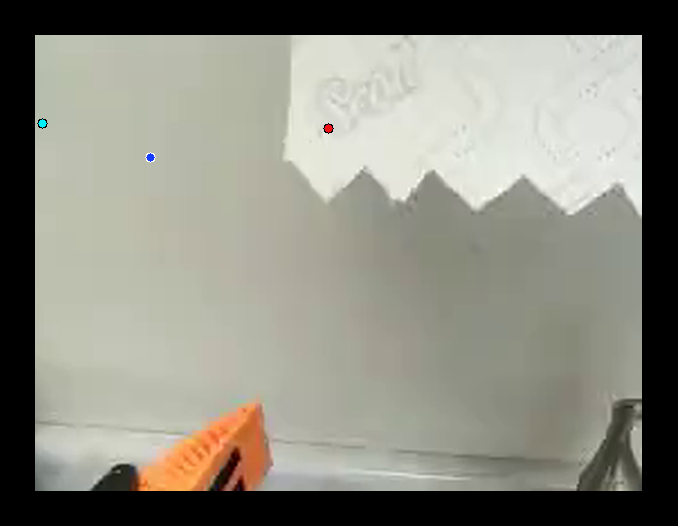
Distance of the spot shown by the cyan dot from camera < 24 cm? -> no
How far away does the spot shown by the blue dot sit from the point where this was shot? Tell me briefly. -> I'd estimate 40.7 cm.
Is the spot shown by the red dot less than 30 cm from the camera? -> yes
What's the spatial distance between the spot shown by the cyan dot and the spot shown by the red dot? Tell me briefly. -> 33.0 cm
